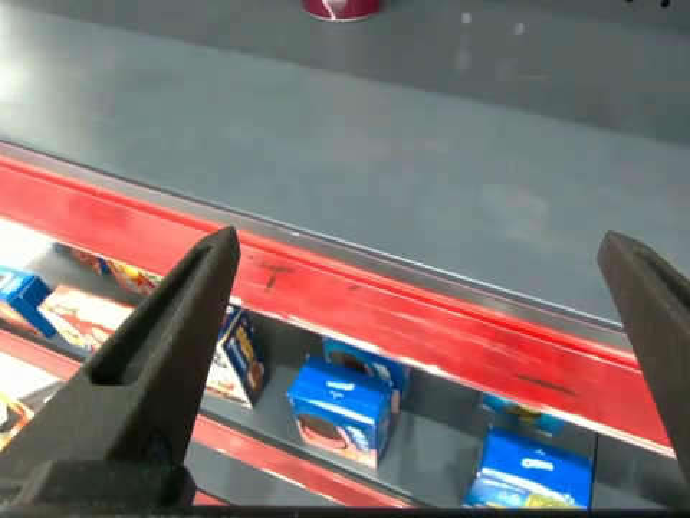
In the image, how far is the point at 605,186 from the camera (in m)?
0.201

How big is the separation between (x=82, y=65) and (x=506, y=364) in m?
0.288

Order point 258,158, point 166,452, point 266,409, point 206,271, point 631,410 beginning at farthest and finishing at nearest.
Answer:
point 266,409, point 258,158, point 631,410, point 206,271, point 166,452

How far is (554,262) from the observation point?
0.176 meters

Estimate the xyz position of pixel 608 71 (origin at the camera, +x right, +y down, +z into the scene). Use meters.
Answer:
(0.151, -0.107, 0.258)

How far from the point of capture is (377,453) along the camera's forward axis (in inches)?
18.85

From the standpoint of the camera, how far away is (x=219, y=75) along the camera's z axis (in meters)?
0.276

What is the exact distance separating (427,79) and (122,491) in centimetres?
24.9

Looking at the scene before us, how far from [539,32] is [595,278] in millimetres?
192

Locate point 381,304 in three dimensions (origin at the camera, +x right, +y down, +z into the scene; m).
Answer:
(0.015, 0.018, 0.190)

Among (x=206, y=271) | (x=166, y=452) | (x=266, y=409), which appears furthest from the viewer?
(x=266, y=409)

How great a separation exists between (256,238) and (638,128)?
19.3cm

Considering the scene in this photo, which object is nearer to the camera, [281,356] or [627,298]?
[627,298]

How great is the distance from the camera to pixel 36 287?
641 mm

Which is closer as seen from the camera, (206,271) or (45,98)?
(206,271)

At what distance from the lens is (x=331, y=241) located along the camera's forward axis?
0.190 meters

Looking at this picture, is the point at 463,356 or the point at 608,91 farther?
the point at 608,91

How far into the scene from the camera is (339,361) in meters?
0.469

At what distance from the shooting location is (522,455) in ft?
1.284

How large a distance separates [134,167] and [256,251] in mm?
77

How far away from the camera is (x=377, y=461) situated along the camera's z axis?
494mm

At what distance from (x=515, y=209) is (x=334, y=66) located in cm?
14.3

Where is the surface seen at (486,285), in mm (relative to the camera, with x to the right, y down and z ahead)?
(52, 10, 171)
